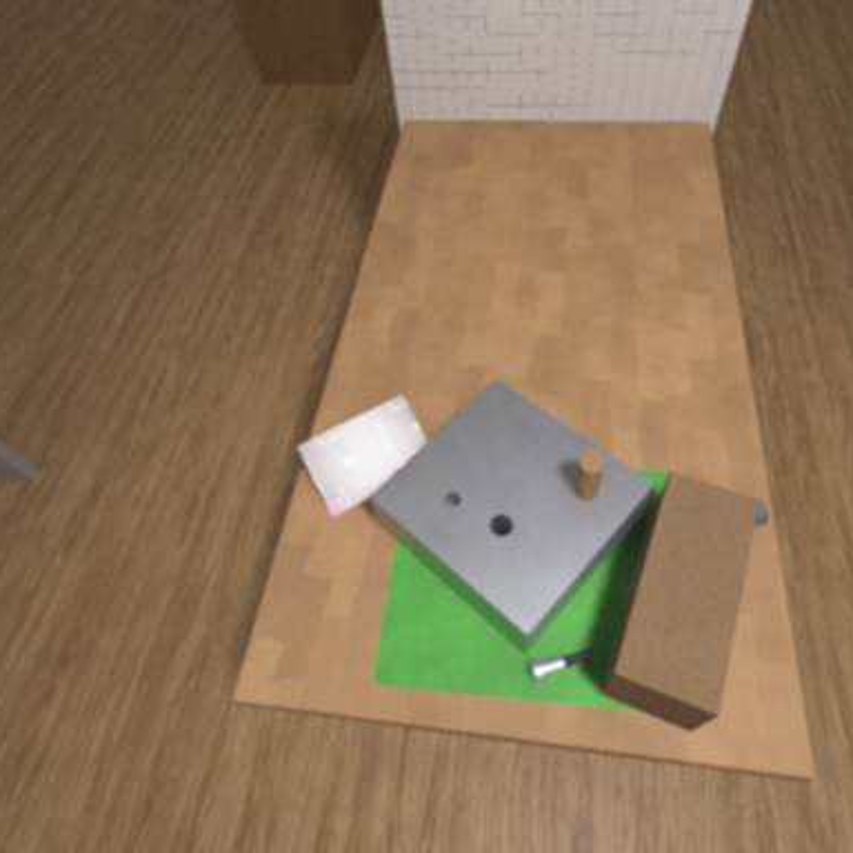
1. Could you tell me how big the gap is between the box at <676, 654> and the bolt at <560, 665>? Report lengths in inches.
Approx. 0.5 inches
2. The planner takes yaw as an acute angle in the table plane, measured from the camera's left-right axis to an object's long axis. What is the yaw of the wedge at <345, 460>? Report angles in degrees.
Approx. 28°
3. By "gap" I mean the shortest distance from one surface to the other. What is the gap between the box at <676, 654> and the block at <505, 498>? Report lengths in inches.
Approx. 0.3 inches
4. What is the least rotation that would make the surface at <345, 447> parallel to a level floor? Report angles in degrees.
Approx. 31°
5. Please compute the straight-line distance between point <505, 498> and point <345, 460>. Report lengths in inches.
Approx. 7.9 inches
